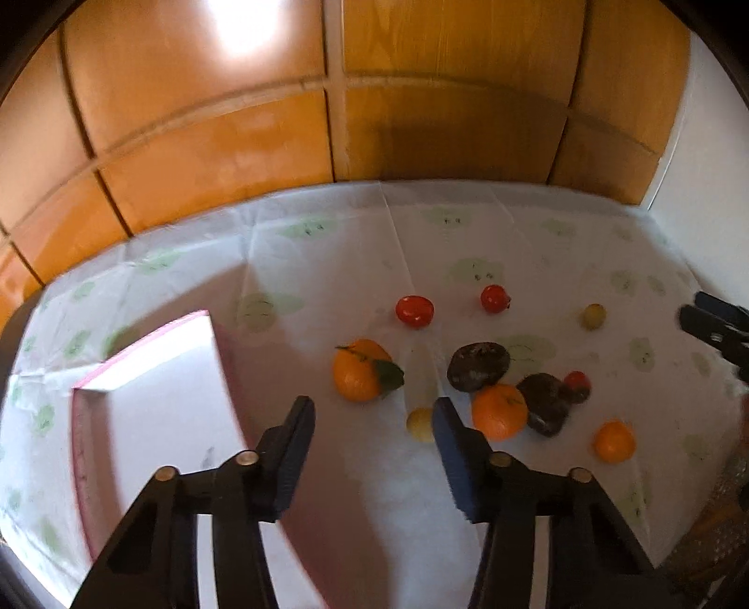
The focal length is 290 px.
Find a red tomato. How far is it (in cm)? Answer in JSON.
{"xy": [414, 311], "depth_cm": 22.2}
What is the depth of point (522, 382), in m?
0.193
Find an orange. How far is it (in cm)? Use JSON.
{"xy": [497, 406], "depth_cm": 16.5}
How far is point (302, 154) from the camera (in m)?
0.333
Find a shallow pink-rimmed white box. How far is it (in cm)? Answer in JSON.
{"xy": [157, 404], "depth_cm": 18.4}
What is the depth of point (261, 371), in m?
0.209
